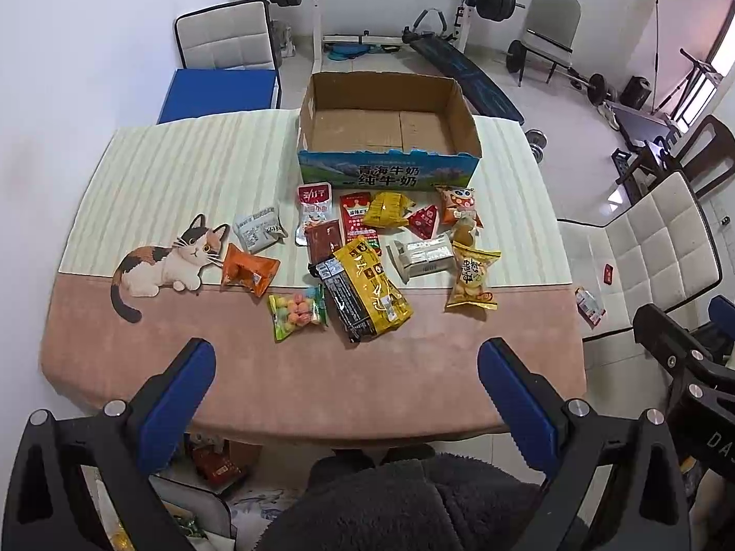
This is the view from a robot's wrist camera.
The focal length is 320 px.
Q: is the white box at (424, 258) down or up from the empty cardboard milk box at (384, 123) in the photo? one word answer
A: down
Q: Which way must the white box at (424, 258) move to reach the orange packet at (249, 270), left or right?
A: left
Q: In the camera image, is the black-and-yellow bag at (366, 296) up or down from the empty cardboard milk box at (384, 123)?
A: down
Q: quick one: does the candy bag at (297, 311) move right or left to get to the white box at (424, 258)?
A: right
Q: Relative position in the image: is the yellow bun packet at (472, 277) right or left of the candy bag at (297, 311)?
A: right
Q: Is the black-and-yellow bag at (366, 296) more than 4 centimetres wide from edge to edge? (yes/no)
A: yes
